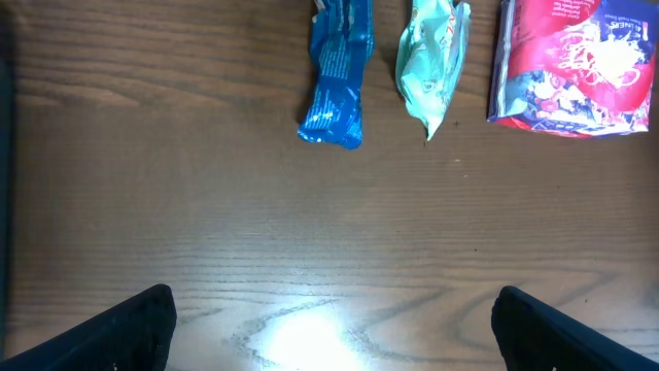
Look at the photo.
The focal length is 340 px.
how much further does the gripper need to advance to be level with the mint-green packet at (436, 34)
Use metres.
0.24 metres
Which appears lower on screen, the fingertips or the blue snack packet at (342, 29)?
the fingertips
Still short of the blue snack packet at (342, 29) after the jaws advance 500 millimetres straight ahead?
no
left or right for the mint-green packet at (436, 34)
right
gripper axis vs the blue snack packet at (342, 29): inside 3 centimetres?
no
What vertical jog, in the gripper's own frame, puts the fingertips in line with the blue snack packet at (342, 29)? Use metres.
up by 0.07 metres
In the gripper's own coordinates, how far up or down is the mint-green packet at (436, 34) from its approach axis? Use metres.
up by 0.06 metres
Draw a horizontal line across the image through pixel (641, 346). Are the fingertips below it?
no
